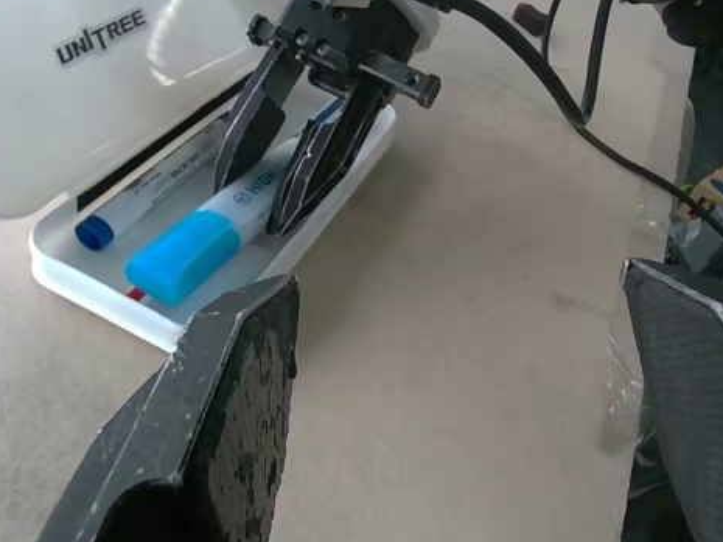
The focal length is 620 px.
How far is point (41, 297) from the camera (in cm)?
22.7
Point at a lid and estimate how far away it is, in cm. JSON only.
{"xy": [67, 42], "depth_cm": 23.6}
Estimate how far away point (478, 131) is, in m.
0.386
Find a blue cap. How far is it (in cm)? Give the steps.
Position in the image: (201, 243)
Edge pixels: (142, 289), (230, 223)
Size in pixels = sqrt((230 - 142)^2 + (289 - 223)^2) = 110 px
Actual size ≈ 4.2 cm
Distance = focal length * actual size / size in pixels = 620 * 4.2 / 110 = 23.7 cm
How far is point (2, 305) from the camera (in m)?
0.221
